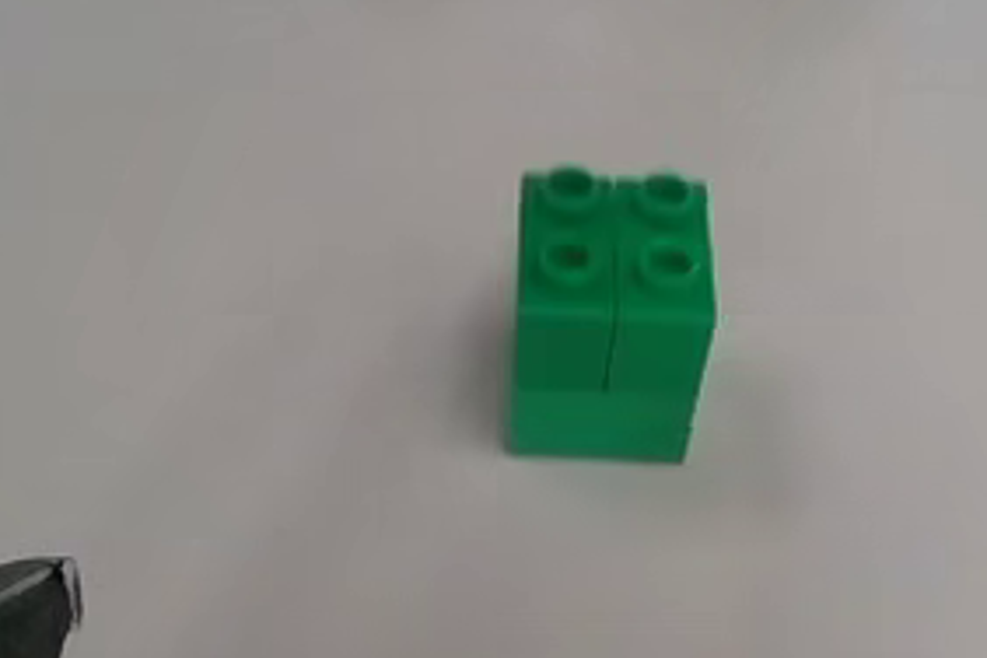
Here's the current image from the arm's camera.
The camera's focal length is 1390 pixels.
- Would the green brick @ (663, 323) need to be nudged right or left to be horizontally centred in the image?
- left
- Would you say the green brick @ (663, 323) is narrower than 3 cm? Return a boolean.
- true
